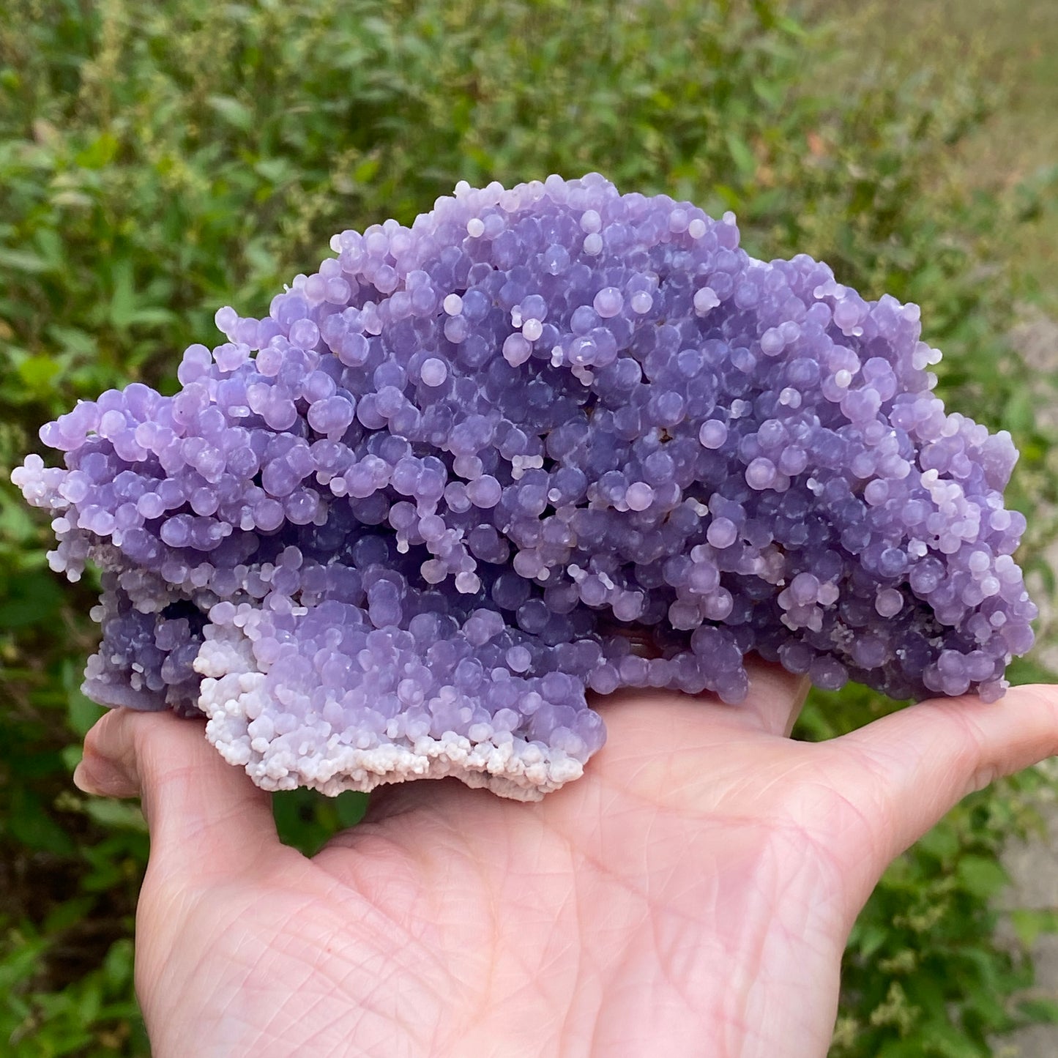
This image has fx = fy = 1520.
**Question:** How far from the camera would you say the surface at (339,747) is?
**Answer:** 8.4 in, roughly.

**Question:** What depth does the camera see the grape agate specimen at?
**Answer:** Somewhere near 8.8 in.

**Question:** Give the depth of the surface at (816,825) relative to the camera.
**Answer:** Roughly 8.3 in from the viewpoint.

